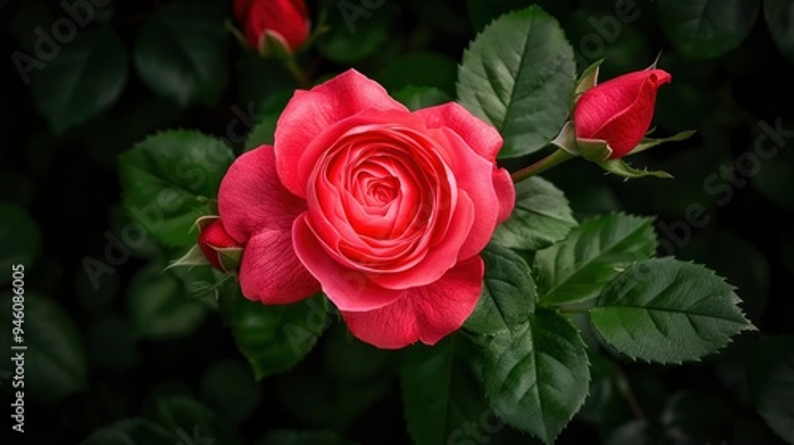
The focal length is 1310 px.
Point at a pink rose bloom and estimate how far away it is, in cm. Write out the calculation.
Position in the image: (369, 210)
Endpoints: (223, 181), (493, 232)
Apparent size = √((493 − 223)² + (232 − 181)²) = 275 px
True size ≈ 7.2 cm
Depth = focal length × true size ÷ apparent size = 1310 × 7.2 ÷ 275 = 34.3 cm
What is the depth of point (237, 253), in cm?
35.7
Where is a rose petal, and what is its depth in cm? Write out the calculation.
Position in the image: (423, 310)
Endpoints: (358, 337), (481, 283)
Apparent size = √((481 − 358)² + (337 − 283)²) = 134 px
True size ≈ 3.6 cm
Depth = focal length × true size ÷ apparent size = 1310 × 3.6 ÷ 134 = 35.2 cm
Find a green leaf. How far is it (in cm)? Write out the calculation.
Position in the image: (667, 312)
Endpoints: (591, 310), (743, 315)
Apparent size = √((743 − 591)² + (315 − 310)²) = 152 px
True size ≈ 4.6 cm
Depth = focal length × true size ÷ apparent size = 1310 × 4.6 ÷ 152 = 39.6 cm
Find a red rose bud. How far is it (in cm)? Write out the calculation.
Position in the image: (620, 110)
Endpoints: (580, 139), (666, 72)
Apparent size = √((666 − 580)² + (139 − 72)²) = 109 px
True size ≈ 3.0 cm
Depth = focal length × true size ÷ apparent size = 1310 × 3.0 ÷ 109 = 36.1 cm
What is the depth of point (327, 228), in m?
0.34
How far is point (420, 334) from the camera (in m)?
0.35
